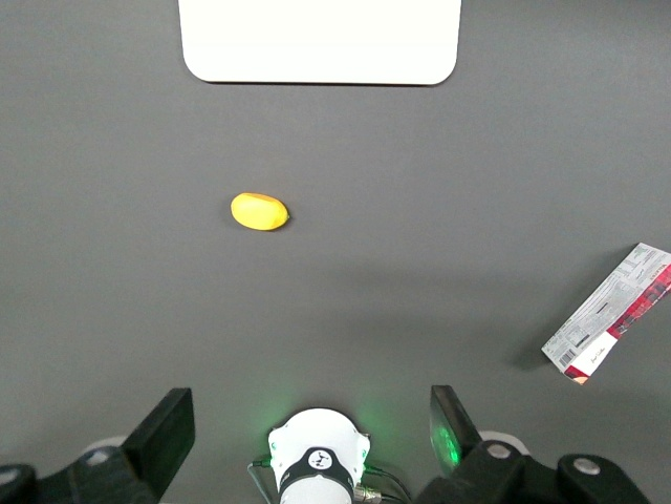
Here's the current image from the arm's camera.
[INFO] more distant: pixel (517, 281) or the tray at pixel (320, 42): Pixel (517, 281).
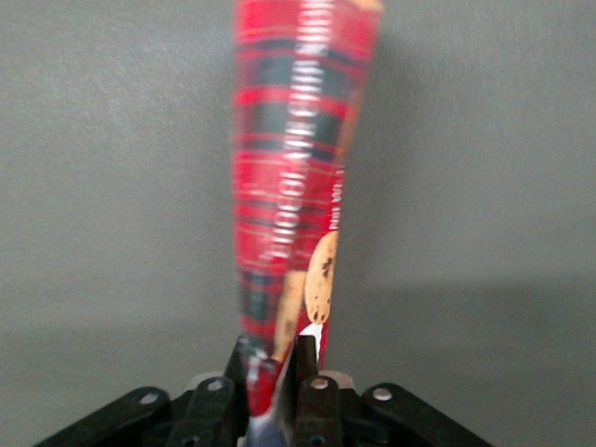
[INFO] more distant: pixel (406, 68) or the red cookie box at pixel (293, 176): Pixel (406, 68).
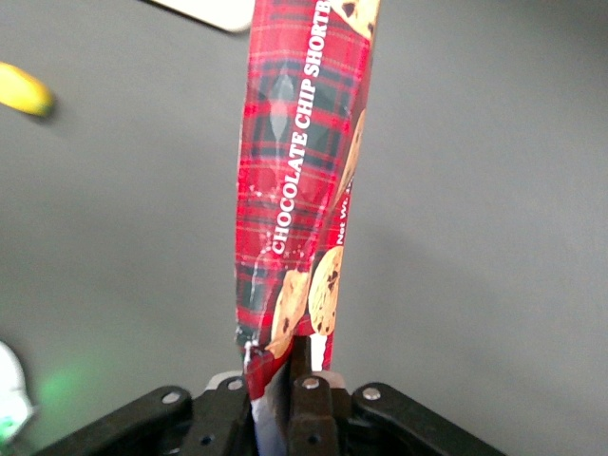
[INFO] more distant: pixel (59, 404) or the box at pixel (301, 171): Pixel (59, 404).
